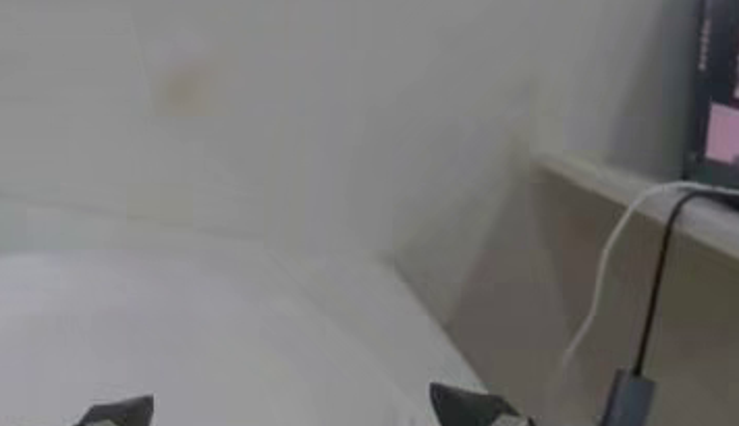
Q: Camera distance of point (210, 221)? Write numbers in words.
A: Seven hundred thirty-four millimetres.
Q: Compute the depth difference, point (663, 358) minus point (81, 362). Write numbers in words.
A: Five hundred nine millimetres.
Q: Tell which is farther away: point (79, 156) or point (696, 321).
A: Point (696, 321).
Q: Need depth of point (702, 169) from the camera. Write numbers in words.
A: Seven hundred fifty millimetres.
